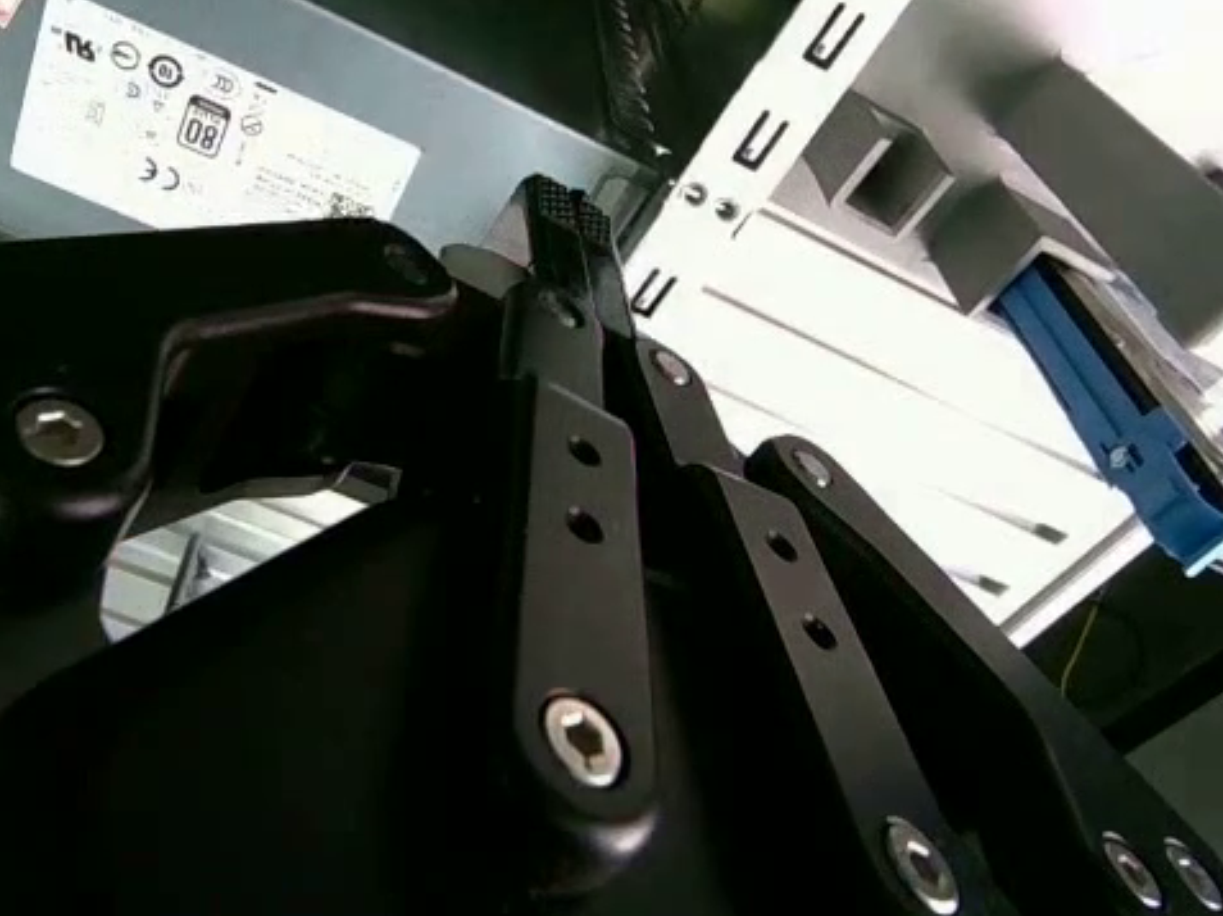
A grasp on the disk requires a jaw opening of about 21 mm.
